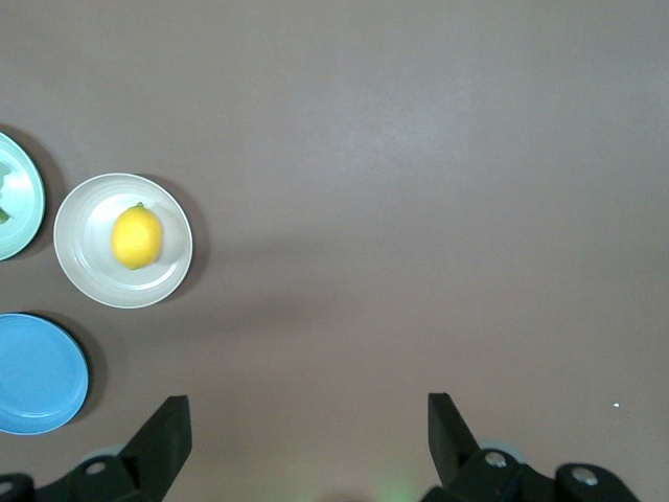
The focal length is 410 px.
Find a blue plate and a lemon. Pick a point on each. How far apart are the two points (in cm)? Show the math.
Blue plate: at (43, 363), depth ≈ 62.1 cm
Lemon: at (138, 230), depth ≈ 54.0 cm
Gap in the image plane ≈ 27.6 cm
Depth gap = 62.1 - 54.0 = 8.1 cm
Total distance = √(gap in the image plane² + depth gap²) = √(27.6² + 8.1²) = 28.8 cm
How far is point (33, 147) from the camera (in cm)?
57.6
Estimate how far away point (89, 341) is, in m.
0.63
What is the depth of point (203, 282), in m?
0.62
